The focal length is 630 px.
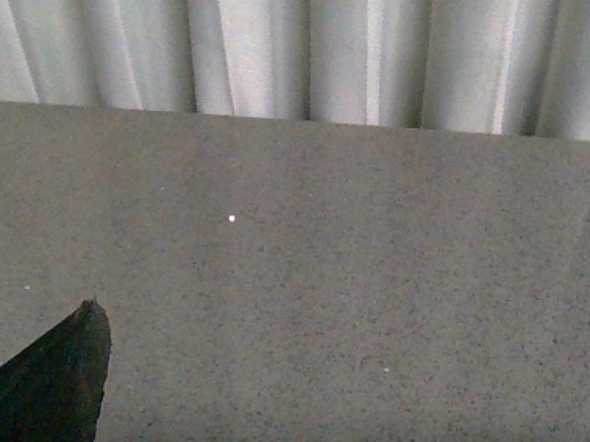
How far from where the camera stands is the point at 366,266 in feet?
1.642

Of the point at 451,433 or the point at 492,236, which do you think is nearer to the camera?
the point at 451,433

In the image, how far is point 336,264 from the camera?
1.649 ft

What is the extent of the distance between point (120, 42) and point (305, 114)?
230mm

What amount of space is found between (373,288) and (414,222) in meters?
0.101

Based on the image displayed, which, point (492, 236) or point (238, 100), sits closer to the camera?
point (492, 236)

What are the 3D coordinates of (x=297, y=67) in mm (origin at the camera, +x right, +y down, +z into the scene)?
(3, -179, 720)

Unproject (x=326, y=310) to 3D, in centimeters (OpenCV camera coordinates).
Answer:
(2.3, 6.4, 45.7)

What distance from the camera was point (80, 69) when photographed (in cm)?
75.3

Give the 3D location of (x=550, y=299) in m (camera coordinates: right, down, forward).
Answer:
(0.192, 0.058, 0.467)

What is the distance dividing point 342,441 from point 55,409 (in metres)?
0.303

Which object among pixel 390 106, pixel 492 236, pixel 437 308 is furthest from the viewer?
pixel 390 106

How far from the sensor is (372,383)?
1.308ft

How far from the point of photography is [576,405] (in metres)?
0.383

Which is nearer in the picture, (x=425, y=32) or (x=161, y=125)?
(x=425, y=32)

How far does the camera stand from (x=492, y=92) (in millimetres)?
683

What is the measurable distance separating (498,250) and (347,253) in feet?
0.417

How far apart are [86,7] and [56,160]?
0.177 m

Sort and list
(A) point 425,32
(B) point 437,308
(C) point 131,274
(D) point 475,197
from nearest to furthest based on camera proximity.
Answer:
(B) point 437,308 < (C) point 131,274 < (D) point 475,197 < (A) point 425,32

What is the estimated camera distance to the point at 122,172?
0.636 metres

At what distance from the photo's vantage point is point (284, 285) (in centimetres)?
48.2

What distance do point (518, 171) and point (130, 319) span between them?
0.412 meters

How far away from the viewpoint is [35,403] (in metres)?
0.078
